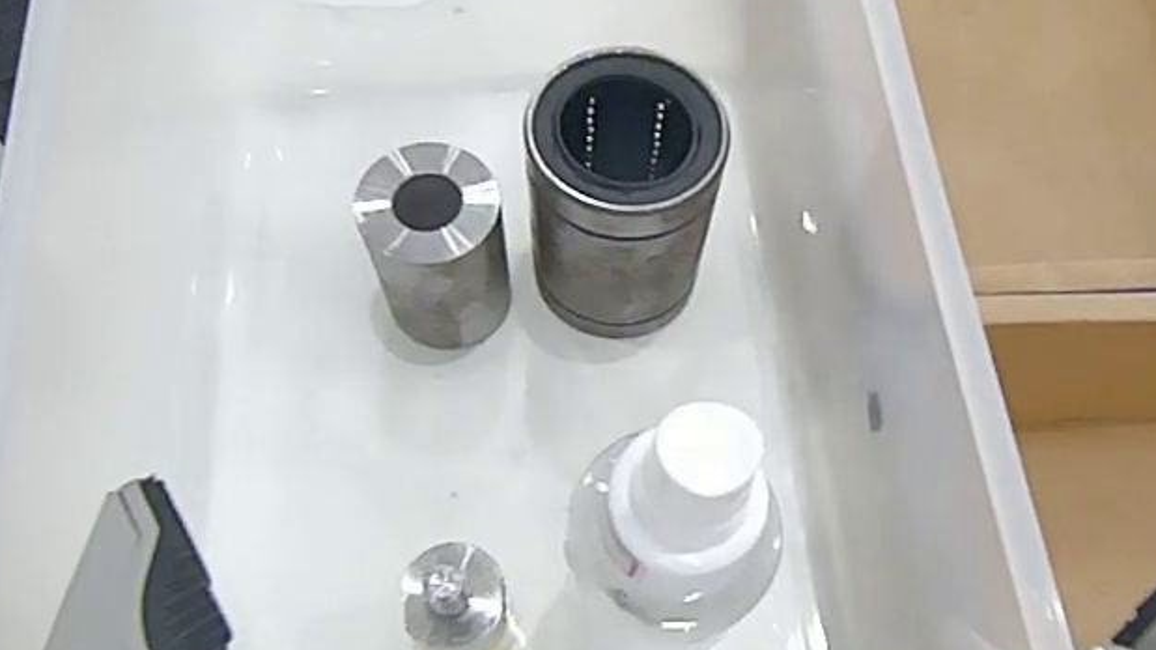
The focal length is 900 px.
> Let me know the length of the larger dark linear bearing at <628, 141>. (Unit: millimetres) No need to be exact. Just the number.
80
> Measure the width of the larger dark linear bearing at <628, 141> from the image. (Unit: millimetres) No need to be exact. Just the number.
46
